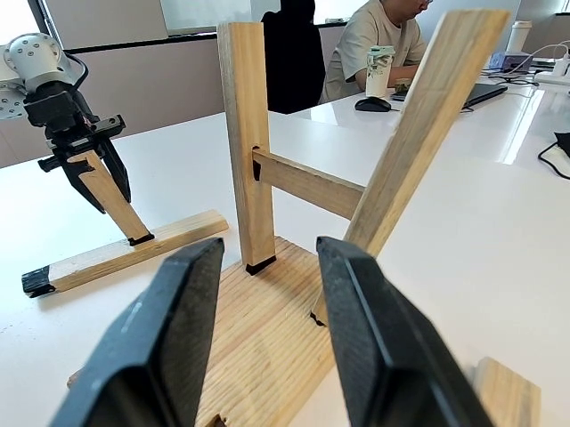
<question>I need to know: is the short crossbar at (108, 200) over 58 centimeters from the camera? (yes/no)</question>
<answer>No.</answer>
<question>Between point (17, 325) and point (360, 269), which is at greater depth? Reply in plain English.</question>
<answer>Of point (17, 325) and point (360, 269), the one farther from the camera is point (17, 325).</answer>
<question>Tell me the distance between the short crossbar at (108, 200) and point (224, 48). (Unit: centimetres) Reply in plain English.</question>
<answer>The distance of the short crossbar at (108, 200) from point (224, 48) is about 20.1 centimeters.</answer>
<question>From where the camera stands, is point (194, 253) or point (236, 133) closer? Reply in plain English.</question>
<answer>Out of point (194, 253) and point (236, 133), closest to the camera is point (194, 253).</answer>
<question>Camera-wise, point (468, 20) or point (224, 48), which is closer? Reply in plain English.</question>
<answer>Of the two, point (468, 20) and point (224, 48), the one nearest the camera is point (468, 20).</answer>
